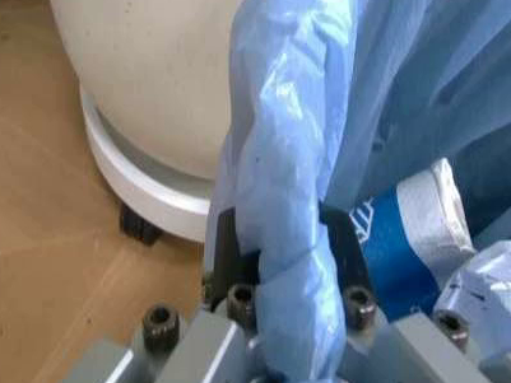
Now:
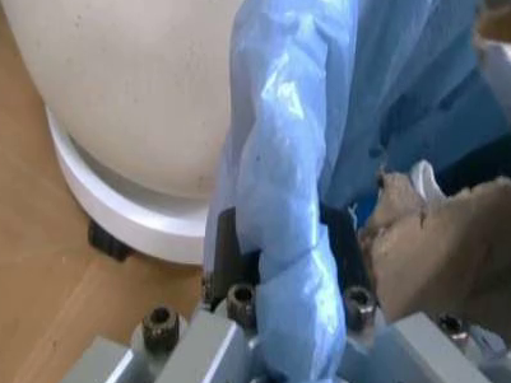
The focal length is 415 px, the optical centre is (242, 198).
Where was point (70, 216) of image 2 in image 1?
[102, 204]
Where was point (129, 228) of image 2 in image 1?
[161, 211]
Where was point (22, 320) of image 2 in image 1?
[59, 298]
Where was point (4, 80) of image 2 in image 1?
[37, 79]
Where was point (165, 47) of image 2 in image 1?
[206, 30]
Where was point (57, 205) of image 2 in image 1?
[89, 194]
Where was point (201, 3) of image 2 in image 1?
out of view
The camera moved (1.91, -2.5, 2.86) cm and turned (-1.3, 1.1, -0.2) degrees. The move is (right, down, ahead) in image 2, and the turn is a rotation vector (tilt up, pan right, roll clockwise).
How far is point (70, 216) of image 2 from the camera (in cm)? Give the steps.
Same point in image 1: (102, 204)
Lens distortion: small
Without the rotation = (102, 204) rotated by (1.3, -1.1, 0.2) degrees = (93, 194)
Parallax in x = 93 - 70 = 23 px
Pixels from centre = 93 - 242 = -149 px
Depth = (focal length * move right - pixels from centre * move ahead) / parallax = (415 * 1.91 - (-149) * 2.86) / 23 = (792.65 - (-426.14)) / 23 = 1218.79 / 23 = 53.0 cm
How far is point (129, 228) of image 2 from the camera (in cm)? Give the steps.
Same point in image 1: (161, 211)
Lens distortion: small, but non-square pixels can throw off triangulation
Depth by eye ≈ 44.1 cm
